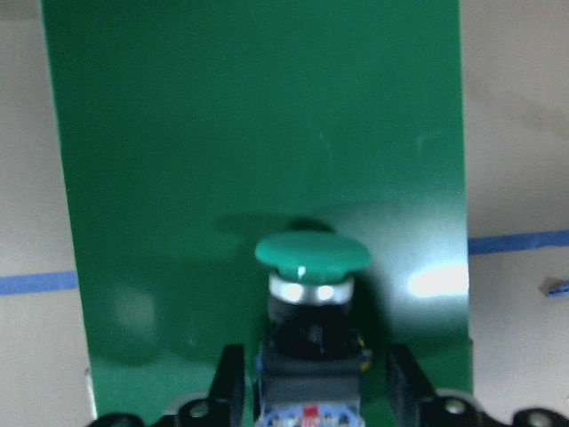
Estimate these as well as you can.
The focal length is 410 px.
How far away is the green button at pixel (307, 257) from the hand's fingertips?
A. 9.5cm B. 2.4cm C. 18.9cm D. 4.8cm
D. 4.8cm

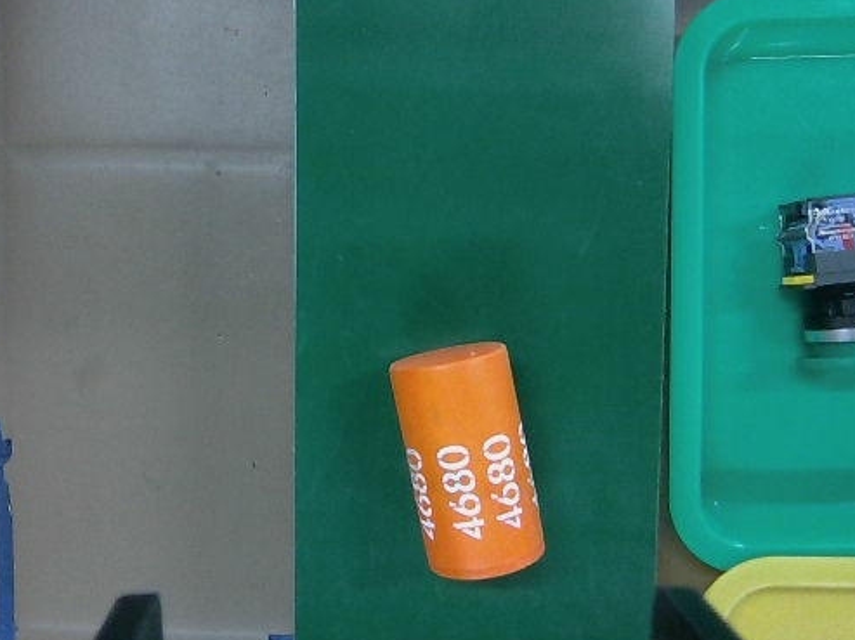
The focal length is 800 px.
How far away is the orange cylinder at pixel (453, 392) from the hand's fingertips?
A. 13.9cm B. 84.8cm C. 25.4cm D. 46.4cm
A. 13.9cm

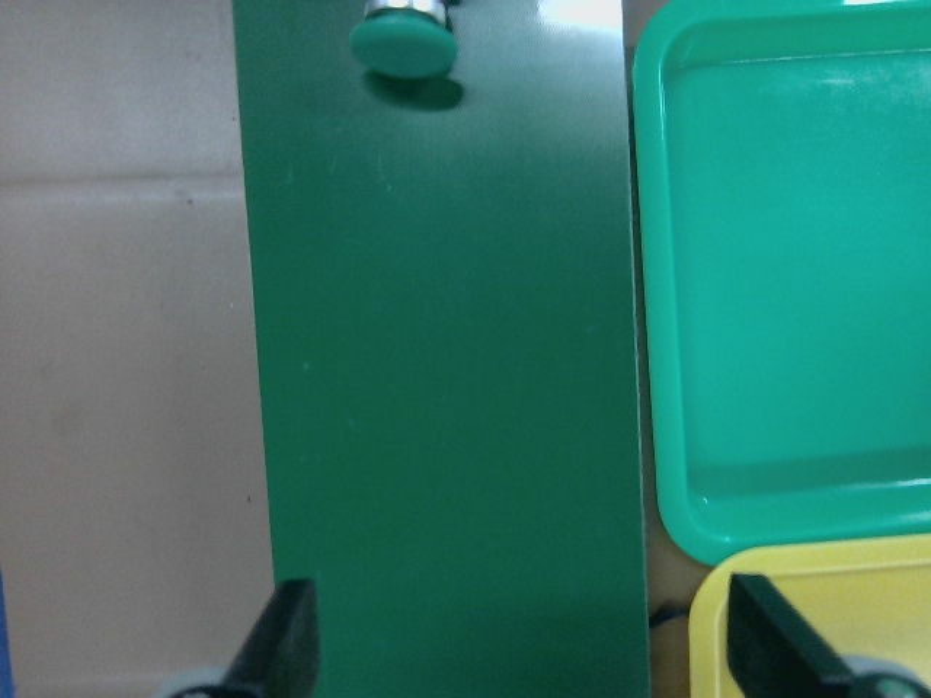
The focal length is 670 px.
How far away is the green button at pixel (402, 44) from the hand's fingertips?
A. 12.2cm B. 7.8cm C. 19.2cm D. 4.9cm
C. 19.2cm

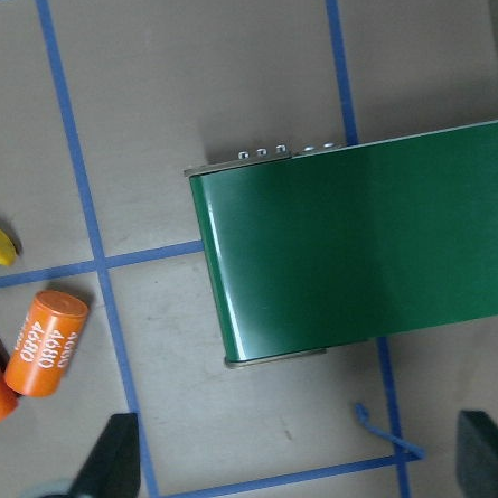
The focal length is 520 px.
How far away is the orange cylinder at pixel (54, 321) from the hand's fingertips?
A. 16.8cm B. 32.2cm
B. 32.2cm

